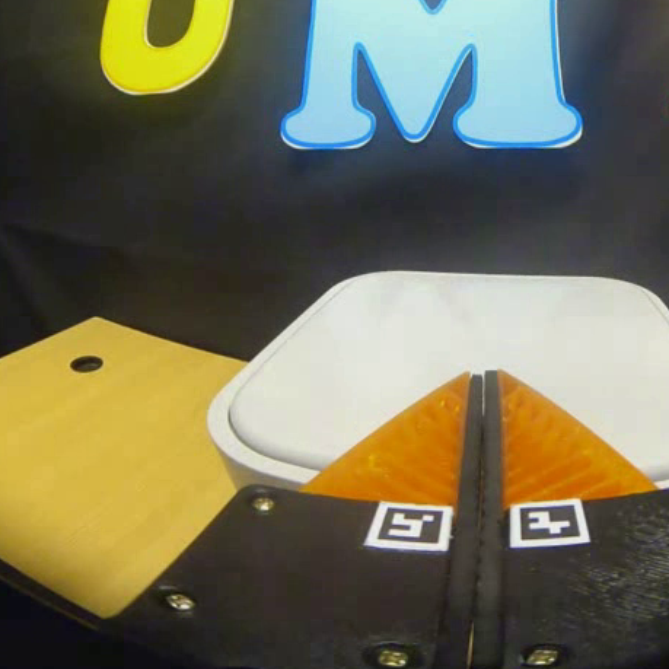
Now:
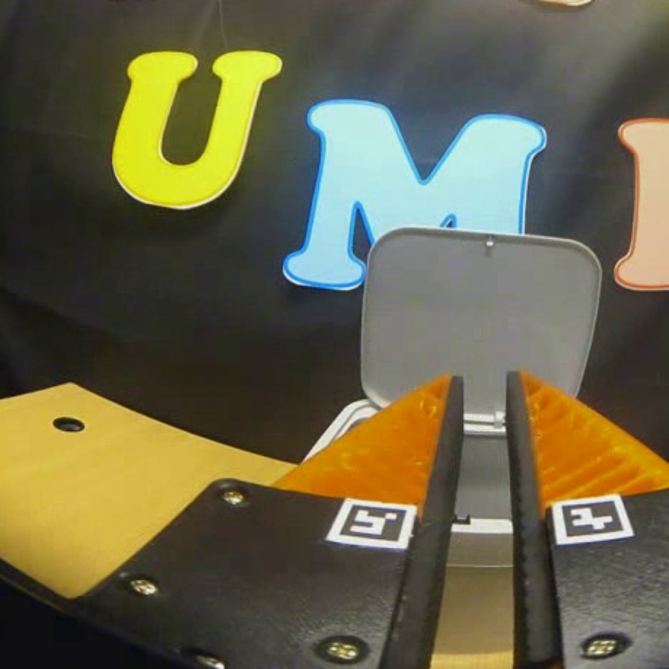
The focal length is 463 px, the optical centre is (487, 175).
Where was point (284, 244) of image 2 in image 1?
[281, 105]
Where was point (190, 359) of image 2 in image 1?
[197, 261]
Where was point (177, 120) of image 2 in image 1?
[160, 3]
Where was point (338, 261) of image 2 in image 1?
[343, 115]
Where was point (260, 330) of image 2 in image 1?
[265, 212]
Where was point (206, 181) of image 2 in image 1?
[193, 56]
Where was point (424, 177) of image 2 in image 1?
[434, 6]
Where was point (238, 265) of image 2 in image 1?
[235, 142]
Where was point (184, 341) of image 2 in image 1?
[189, 242]
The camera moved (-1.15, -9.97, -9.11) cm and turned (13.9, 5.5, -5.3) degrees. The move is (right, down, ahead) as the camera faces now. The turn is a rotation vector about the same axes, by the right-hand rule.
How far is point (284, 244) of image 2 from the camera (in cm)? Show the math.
In image 1: (281, 105)
Lens distortion: too large to triangulate
Depth by eye ≈ 58.4 cm
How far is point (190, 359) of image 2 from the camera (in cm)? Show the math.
In image 1: (197, 261)
Lens distortion: too large to triangulate
Depth by eye ≈ 53.7 cm
